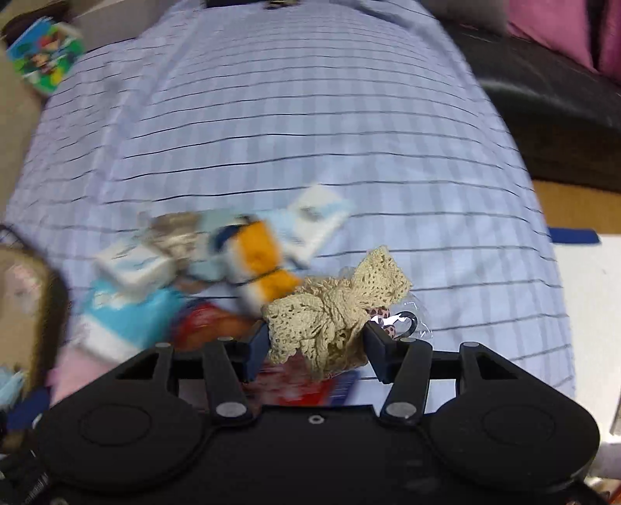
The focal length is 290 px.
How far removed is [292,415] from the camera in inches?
2.44

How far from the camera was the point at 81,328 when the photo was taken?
0.22m

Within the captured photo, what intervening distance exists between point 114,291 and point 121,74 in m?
0.46

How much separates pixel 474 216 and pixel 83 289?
0.47 metres

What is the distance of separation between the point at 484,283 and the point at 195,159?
0.36 m

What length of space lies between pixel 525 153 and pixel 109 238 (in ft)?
2.89

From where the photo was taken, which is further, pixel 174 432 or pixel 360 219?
pixel 360 219

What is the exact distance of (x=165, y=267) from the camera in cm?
24.6

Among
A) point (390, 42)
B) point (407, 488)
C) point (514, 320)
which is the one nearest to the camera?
point (407, 488)

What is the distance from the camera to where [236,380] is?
0.254 feet

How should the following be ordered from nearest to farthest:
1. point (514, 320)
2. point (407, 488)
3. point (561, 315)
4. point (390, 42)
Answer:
point (407, 488) < point (514, 320) < point (561, 315) < point (390, 42)

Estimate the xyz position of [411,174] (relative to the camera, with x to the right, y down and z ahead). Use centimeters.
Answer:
(10.5, -9.2, 29.9)

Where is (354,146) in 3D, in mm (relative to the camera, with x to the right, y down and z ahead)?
(44, -129, 318)

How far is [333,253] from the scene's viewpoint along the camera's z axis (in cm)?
27.8

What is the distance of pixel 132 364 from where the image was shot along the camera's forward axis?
0.08 meters

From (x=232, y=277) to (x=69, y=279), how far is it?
0.26 meters

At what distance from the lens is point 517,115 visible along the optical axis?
47.1 cm

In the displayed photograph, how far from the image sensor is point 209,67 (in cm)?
40.6

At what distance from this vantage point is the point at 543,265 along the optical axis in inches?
10.99

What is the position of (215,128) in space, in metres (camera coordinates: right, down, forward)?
(-0.133, -0.171, 0.342)

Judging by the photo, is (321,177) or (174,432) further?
(321,177)

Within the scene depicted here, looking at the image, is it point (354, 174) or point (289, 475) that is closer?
point (289, 475)

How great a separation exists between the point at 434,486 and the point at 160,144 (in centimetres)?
43.5
